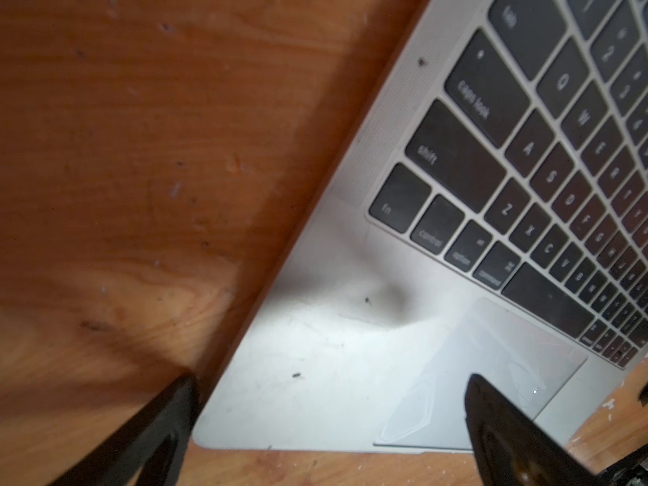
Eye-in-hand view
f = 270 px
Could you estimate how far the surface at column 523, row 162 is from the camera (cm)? About 9 cm.
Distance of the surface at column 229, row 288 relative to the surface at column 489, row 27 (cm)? About 10 cm.
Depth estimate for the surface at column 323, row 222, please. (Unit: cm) About 8 cm.
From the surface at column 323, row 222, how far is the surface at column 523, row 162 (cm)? About 7 cm.
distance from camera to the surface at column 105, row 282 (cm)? About 7 cm.
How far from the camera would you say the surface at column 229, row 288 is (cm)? About 8 cm.
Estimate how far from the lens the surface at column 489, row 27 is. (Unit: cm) About 7 cm.
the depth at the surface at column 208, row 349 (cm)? About 9 cm.
